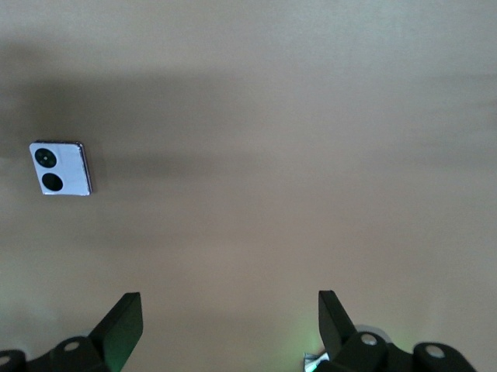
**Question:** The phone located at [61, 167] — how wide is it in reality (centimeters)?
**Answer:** 7.8 cm

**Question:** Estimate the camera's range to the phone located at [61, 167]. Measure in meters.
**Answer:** 0.451 m

